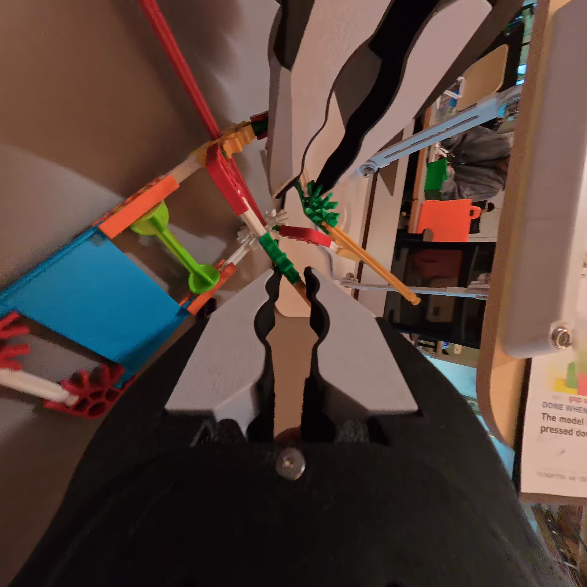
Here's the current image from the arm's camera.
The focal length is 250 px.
what is distance between the orange block at (444, 219) and the spot at pixel (221, 471)
a. 87 centimetres
b. 179 centimetres
b. 179 centimetres
So is the white snowflake connector at (276, 217) further from the camera than 7 centimetres, would you say?
a. Yes
b. No
a. Yes
Please compare the lime-green spool at (178, 244) and the green connector at (317, 206) and say which is nearer to the camera.
a. the lime-green spool
b. the green connector
a. the lime-green spool
Quick one: depth of the spot at pixel (346, 145)?
a. 8 centimetres
b. 40 centimetres
c. 13 centimetres
d. 23 centimetres
c. 13 centimetres
What distance separates the orange block at (444, 219) from the camera?
a. 25 centimetres
b. 150 centimetres
c. 82 centimetres
d. 45 centimetres
b. 150 centimetres
Tell me if the blue panel at (89, 292) is beyond 20 centimetres from the camera.
a. Yes
b. No
b. No
Could you work out the distance between the lime-green spool at (178, 244) and the green connector at (317, 206)?
a. 13 centimetres
b. 8 centimetres
b. 8 centimetres
In three-dimensional space, how far apart are the blue panel at (89, 292) and the white snowflake connector at (276, 217)?
a. 11 centimetres
b. 6 centimetres
a. 11 centimetres
